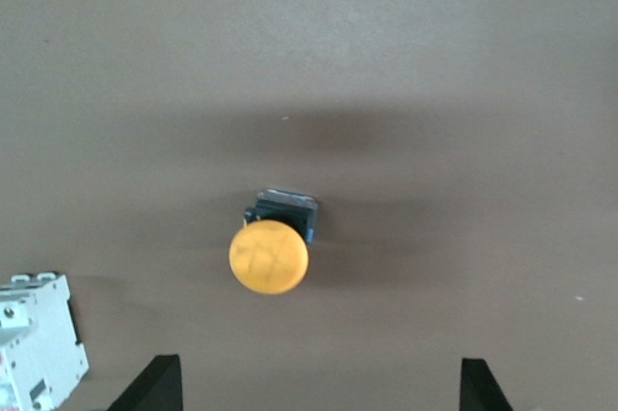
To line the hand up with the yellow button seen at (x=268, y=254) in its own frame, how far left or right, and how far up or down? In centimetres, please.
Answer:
In the gripper's own frame, pointing the fingers straight at the yellow button seen at (x=268, y=254) calls for a shift of 3.2 cm to the left and 2.3 cm up.
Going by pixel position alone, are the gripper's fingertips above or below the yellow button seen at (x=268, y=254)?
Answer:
The gripper's fingertips appear below the yellow button seen at (x=268, y=254) in the image.
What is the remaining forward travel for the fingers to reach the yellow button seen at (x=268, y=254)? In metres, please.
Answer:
The yellow button seen at (x=268, y=254) is 0.075 m ahead.
